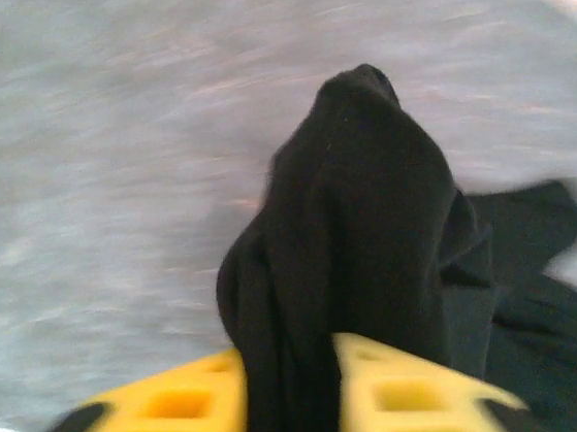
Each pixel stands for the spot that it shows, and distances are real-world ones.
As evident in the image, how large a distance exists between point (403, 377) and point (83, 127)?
28.1 centimetres

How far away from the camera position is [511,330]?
342 mm

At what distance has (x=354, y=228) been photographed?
4.17 inches

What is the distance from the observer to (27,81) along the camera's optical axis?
27.3 centimetres

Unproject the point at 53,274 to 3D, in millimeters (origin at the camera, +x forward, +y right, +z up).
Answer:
(271, -158, -40)

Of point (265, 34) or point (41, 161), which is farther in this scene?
point (265, 34)

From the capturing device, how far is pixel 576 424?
335 millimetres

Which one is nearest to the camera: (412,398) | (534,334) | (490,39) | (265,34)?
(412,398)

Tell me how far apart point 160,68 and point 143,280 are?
6.11 inches

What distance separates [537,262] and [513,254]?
0.03m

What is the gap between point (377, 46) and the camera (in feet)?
1.12

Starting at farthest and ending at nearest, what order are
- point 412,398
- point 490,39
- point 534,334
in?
point 490,39 > point 534,334 > point 412,398

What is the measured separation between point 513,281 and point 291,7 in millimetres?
297

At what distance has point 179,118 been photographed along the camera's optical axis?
0.30 meters

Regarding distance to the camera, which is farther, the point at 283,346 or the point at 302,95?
the point at 302,95

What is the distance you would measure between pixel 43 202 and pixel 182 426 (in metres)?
0.26

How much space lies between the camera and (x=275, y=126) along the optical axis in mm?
315

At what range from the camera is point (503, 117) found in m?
0.37

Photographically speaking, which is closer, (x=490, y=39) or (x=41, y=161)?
(x=41, y=161)

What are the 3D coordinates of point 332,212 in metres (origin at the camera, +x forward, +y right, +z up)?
(0.105, 0.011, 0.001)

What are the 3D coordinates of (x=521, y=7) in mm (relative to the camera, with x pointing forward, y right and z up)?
(383, 225, 201)

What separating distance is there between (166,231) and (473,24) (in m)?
0.33

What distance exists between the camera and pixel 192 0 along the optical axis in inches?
11.97
